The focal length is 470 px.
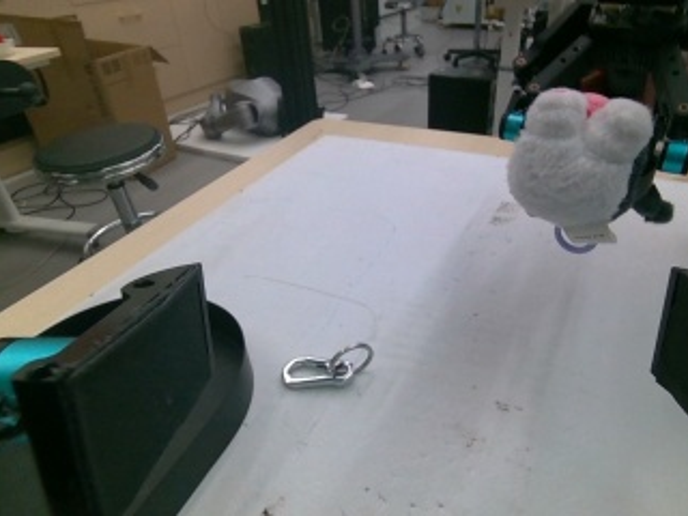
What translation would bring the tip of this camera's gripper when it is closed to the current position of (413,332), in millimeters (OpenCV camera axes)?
(32, 47, 226)

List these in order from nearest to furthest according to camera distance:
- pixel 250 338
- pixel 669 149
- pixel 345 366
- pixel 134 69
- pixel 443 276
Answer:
pixel 669 149 → pixel 345 366 → pixel 250 338 → pixel 443 276 → pixel 134 69

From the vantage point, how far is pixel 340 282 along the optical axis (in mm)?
394

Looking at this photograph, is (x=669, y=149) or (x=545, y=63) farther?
(x=545, y=63)

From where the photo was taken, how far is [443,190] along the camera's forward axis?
519mm

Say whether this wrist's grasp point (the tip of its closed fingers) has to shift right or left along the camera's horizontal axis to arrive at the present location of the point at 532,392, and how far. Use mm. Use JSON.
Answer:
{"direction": "right", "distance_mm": 99}

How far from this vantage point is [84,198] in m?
2.103

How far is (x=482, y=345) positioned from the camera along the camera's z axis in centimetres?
32.1

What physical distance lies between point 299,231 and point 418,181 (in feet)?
0.526

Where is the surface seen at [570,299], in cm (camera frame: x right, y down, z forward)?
(17.8, 3.3, 35.1)

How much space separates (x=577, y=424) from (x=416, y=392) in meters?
0.097

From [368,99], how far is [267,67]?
695 millimetres

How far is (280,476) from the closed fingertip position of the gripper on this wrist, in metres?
0.191

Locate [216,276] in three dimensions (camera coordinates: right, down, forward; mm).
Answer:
(-110, 16, 418)

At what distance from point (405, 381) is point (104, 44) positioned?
2395 millimetres

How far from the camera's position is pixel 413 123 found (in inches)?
103.27

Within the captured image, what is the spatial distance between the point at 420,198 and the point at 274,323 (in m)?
0.231

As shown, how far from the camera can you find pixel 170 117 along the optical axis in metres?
2.923

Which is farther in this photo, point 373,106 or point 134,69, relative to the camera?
point 373,106

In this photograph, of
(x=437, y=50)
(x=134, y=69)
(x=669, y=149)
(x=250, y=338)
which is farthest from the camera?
(x=437, y=50)

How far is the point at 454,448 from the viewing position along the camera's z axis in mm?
260

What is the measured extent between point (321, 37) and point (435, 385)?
3.748 m

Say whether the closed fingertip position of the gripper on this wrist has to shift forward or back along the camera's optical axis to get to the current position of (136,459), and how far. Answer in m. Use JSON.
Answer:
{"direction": "back", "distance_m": 0.045}

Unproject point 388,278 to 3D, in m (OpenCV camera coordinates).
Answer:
(0.038, 0.017, 0.394)

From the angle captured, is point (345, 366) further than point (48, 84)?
No

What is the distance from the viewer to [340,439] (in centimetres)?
27.2

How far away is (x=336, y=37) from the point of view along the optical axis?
3554 millimetres
